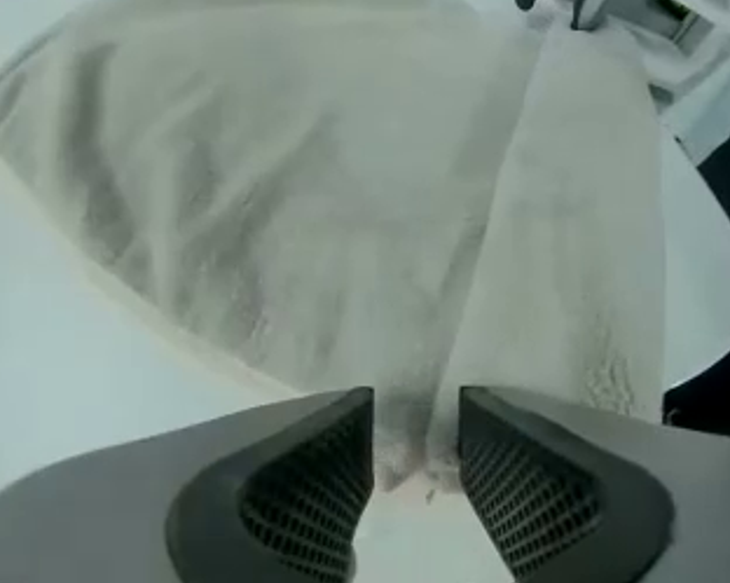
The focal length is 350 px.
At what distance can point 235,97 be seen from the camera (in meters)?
0.166

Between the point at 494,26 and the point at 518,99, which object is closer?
the point at 518,99

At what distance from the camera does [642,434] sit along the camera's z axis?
0.068 metres

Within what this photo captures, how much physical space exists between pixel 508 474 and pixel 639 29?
2562 mm

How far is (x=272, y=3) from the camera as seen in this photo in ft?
0.663

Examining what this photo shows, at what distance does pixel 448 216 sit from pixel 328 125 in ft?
0.251

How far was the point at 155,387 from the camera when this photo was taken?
4.93 inches

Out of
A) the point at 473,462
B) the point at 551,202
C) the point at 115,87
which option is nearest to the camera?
the point at 473,462

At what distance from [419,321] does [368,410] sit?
40mm

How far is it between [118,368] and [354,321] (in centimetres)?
9.3

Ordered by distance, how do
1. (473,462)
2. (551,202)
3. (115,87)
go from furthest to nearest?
(115,87) → (551,202) → (473,462)

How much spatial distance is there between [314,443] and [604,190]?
15.9 centimetres

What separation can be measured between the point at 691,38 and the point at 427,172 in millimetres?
2712

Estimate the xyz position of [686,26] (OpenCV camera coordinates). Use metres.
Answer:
(2.026, -1.586, 1.262)

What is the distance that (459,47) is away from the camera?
20.1cm

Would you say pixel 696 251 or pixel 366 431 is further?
pixel 696 251

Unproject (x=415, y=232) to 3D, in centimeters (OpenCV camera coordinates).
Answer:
(2.1, -2.5, 14.9)

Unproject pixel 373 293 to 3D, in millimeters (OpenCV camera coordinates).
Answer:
(3, 1, 138)

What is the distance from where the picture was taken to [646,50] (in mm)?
1266

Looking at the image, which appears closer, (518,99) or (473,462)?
(473,462)

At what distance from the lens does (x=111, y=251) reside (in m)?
0.134

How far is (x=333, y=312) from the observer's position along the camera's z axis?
135 millimetres

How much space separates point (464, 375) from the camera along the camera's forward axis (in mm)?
127
